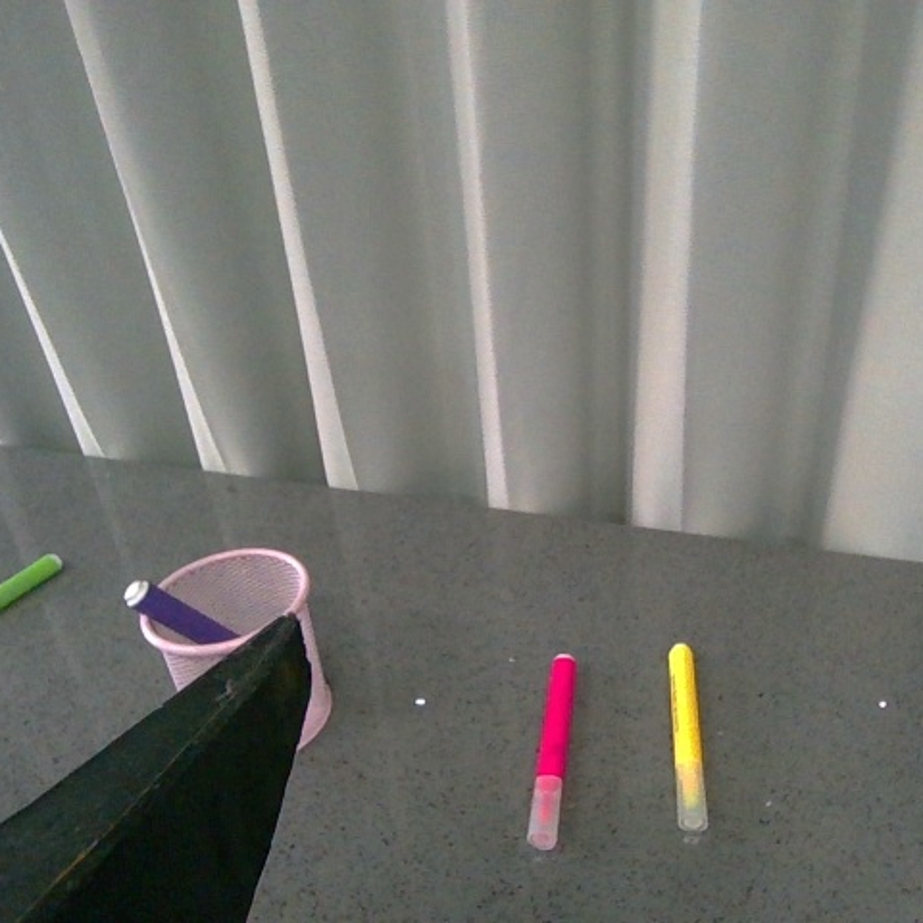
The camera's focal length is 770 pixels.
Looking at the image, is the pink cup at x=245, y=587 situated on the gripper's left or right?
left
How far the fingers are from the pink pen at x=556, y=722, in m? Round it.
around 0.38 meters
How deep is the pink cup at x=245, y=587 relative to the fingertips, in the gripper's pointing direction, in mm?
around 304 millimeters
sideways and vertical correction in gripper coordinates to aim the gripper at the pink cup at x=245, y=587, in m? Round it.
0.20 meters left / 0.23 meters down
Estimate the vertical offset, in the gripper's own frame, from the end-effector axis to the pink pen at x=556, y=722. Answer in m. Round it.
0.29 meters down
